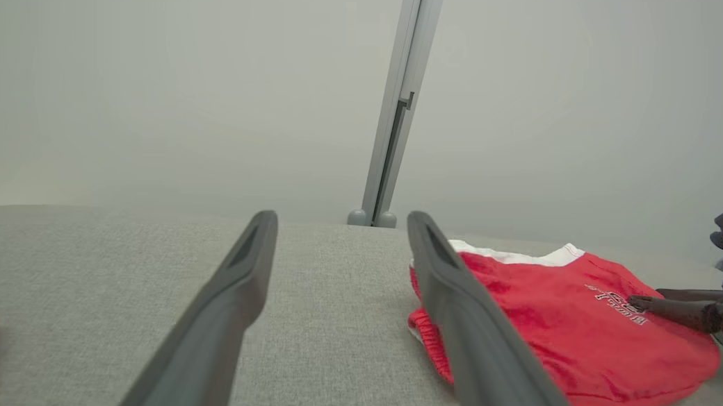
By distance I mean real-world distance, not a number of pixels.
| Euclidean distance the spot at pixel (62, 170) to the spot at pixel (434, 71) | 734 mm |
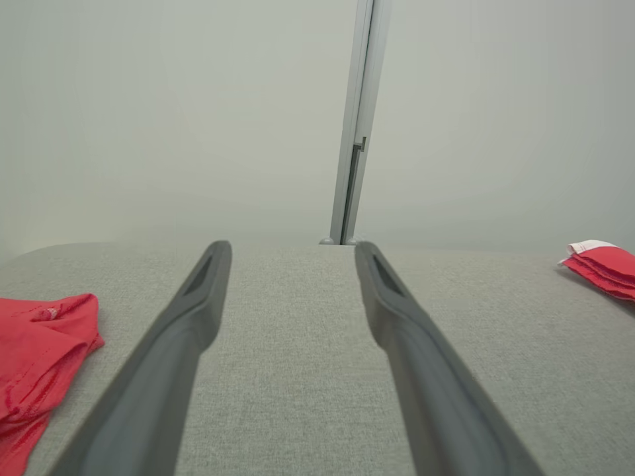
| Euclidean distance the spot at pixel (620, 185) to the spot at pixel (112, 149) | 1309 mm |
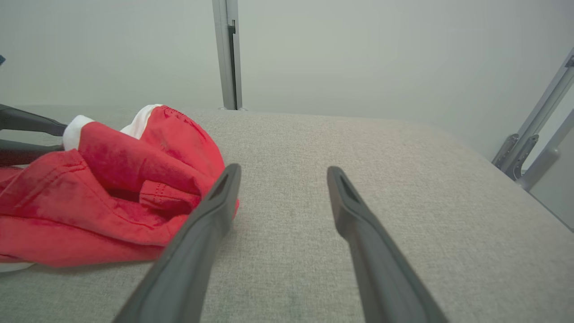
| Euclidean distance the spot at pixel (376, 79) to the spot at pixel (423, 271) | 638 mm |
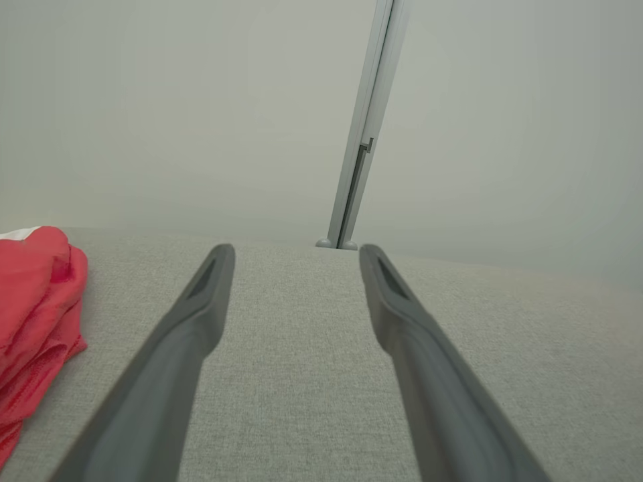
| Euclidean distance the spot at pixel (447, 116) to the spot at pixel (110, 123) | 729 mm |
